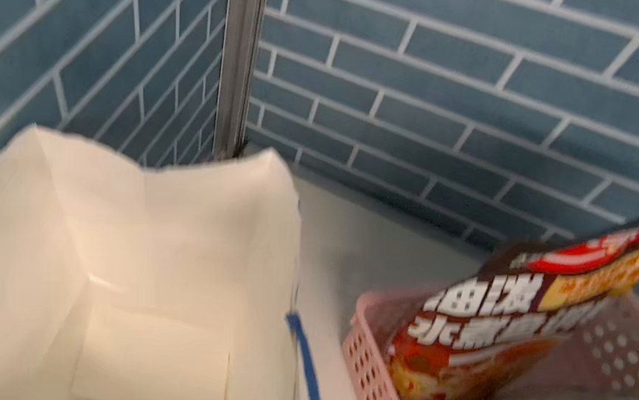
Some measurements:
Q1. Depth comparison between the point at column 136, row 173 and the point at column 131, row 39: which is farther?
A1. The point at column 131, row 39

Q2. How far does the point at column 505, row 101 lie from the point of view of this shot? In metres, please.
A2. 0.527 metres

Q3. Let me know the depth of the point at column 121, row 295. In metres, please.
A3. 0.439 metres

